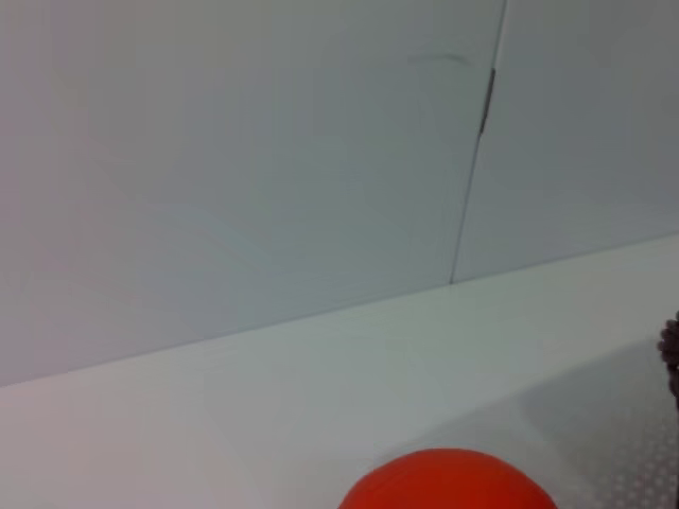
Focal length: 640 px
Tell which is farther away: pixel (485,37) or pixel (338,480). pixel (485,37)
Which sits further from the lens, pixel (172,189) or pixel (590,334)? pixel (590,334)
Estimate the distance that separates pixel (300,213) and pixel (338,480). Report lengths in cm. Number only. 17.6
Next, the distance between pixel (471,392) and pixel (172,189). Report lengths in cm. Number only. 24.0
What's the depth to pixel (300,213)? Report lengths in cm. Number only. 44.3
